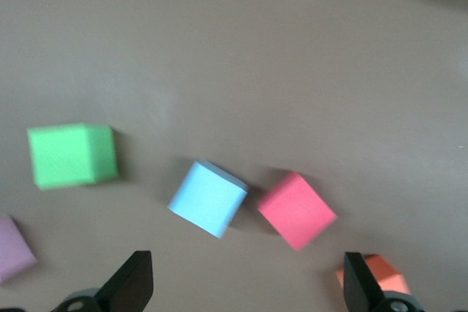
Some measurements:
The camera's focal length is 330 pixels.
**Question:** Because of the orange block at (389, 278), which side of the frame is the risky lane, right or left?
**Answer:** right

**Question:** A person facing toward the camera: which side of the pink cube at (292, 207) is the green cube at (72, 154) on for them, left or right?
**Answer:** right

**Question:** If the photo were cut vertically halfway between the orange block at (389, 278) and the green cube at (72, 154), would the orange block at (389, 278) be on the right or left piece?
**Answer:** right

